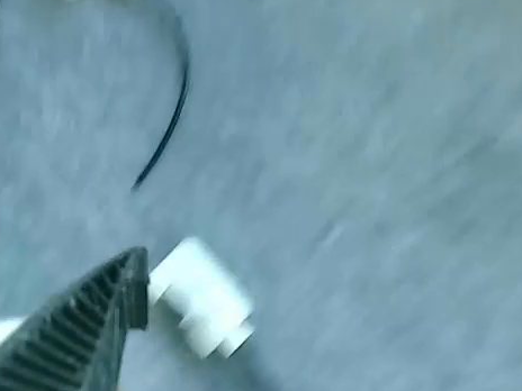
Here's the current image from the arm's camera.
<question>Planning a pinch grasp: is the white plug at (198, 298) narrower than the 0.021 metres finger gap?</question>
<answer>No.</answer>
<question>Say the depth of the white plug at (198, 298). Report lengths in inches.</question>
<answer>Approximately 9.7 inches.</answer>
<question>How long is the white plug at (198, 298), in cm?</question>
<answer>Probably 5.6 centimetres.</answer>
